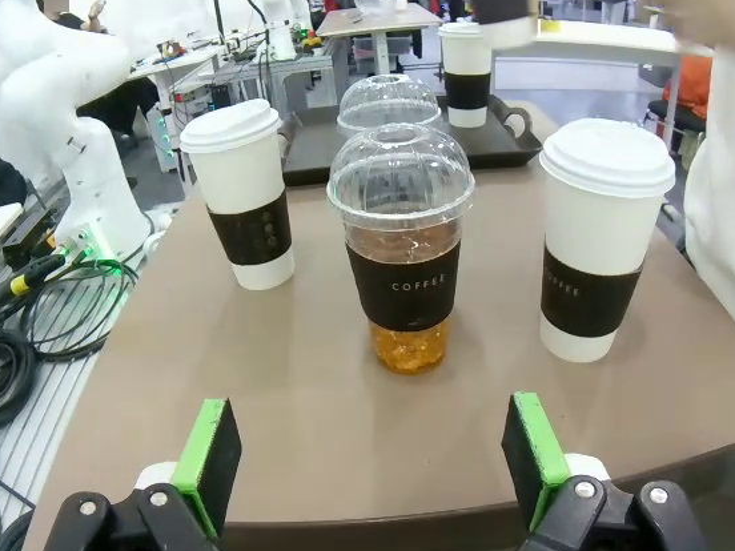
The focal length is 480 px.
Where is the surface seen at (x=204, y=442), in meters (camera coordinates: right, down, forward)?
(-0.040, 0.041, 0.110)

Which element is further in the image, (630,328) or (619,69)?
(619,69)

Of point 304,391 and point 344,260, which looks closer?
point 304,391

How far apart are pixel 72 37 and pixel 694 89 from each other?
2882mm

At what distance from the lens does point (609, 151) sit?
260 mm

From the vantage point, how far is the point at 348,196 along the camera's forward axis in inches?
10.71

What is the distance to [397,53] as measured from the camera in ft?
14.23

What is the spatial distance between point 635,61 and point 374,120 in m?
1.84

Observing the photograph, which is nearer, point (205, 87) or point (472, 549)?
point (472, 549)

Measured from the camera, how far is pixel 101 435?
32.8cm

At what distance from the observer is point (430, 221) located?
0.26 meters

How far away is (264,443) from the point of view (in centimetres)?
31.7

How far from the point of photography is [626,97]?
3651mm

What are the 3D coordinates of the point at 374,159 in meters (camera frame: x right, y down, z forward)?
(0.004, -0.065, 0.264)

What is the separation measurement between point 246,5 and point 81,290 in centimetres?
220.0

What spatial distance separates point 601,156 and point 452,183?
3.66 inches

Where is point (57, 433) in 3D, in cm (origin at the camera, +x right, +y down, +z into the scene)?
(-39.2, 19.9, 49.9)

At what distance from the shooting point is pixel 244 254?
432 millimetres

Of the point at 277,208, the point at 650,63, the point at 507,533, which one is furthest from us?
the point at 650,63

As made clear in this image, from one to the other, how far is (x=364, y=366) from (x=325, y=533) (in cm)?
15.2

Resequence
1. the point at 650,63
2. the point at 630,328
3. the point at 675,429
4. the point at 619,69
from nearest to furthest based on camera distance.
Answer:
the point at 675,429 < the point at 630,328 < the point at 650,63 < the point at 619,69

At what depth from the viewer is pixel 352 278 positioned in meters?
0.46

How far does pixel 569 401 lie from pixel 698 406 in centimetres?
10.5
